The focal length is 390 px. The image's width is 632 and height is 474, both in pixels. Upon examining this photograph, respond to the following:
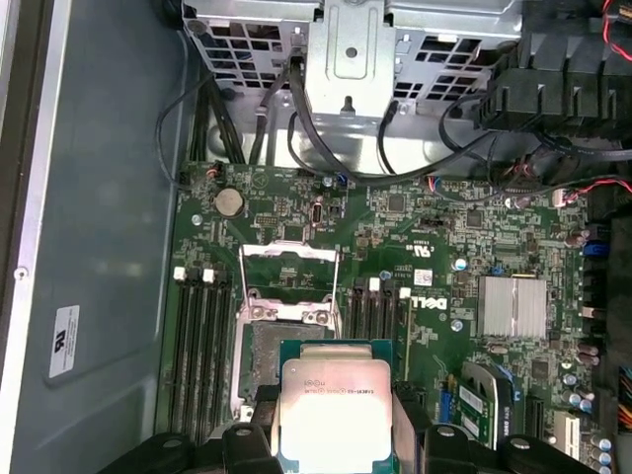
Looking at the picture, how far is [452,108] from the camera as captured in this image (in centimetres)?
29.2

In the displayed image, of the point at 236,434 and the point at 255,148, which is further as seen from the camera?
the point at 255,148

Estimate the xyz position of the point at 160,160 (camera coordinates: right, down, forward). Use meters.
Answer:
(-0.101, -0.053, 0.256)

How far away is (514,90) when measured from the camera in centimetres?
21.8

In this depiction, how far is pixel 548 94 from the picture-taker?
218 mm

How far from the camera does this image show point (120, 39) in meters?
0.20

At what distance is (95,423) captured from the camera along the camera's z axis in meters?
0.21

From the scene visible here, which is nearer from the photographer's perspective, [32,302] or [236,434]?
[236,434]

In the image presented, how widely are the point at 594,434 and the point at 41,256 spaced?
0.35 meters

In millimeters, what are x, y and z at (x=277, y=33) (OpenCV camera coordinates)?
(-21, -123, 231)

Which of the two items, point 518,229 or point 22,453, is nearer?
point 22,453

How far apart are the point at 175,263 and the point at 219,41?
15.4cm

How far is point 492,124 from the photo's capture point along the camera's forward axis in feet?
0.79

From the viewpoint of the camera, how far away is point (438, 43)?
22.9cm

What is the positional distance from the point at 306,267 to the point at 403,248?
72mm

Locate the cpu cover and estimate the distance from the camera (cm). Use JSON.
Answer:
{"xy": [290, 266], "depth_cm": 28.6}

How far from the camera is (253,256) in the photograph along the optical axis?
0.29 metres

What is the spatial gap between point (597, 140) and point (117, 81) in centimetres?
29.8
